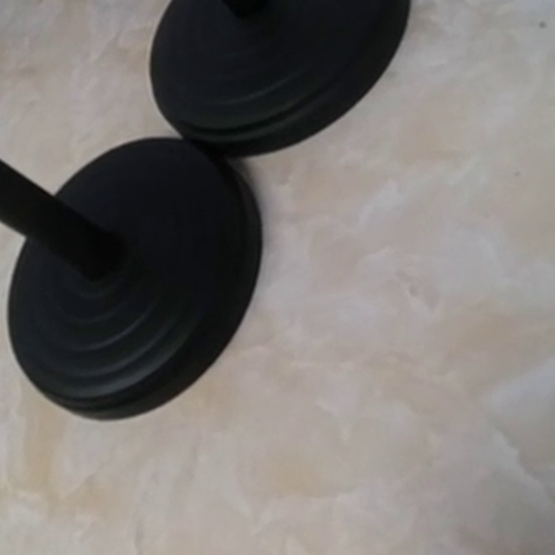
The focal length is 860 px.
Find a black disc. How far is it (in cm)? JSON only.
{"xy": [113, 345], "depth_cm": 29.8}
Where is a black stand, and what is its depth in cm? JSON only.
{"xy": [137, 269], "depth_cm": 30.4}
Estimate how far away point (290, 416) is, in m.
0.271
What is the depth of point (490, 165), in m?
0.266
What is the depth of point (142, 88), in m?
0.373
